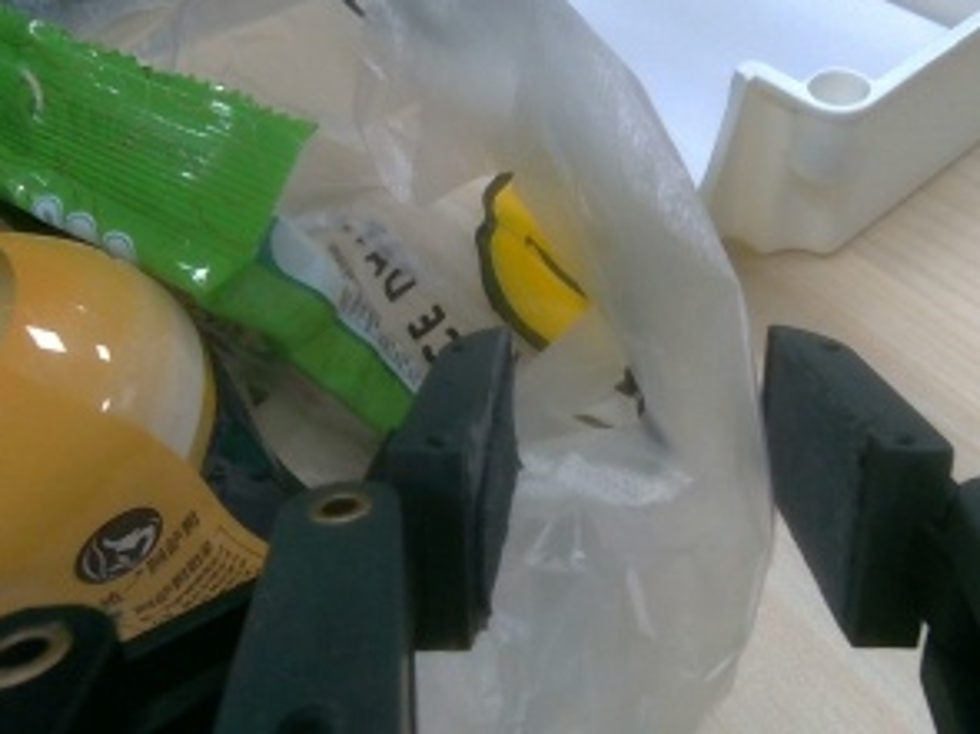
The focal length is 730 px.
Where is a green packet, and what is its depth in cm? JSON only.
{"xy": [84, 137], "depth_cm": 11.5}
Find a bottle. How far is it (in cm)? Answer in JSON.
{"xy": [21, 420], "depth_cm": 8.6}
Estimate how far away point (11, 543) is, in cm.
8.6
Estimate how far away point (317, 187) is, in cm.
29.0
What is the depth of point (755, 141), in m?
0.21
